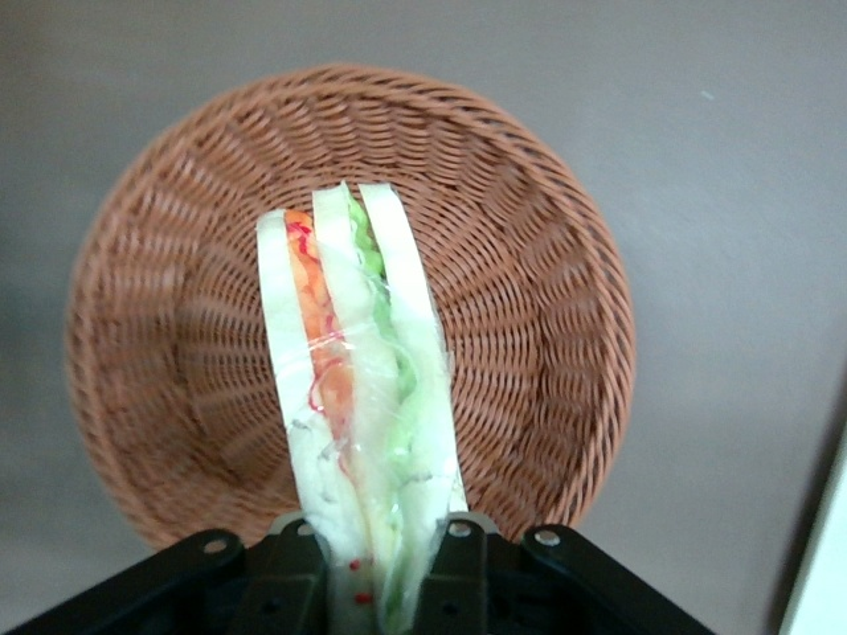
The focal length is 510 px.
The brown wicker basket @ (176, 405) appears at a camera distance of 30.6 cm.
